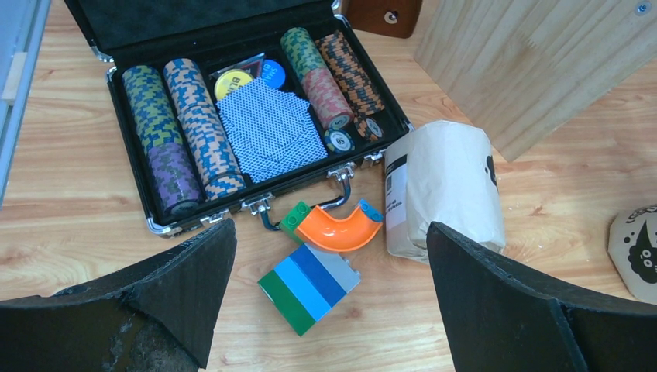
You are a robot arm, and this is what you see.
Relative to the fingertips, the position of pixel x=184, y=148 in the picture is higher.
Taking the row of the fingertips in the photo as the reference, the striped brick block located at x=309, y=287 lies below it.
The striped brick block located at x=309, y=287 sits 18.4 centimeters from the gripper's fingertips.
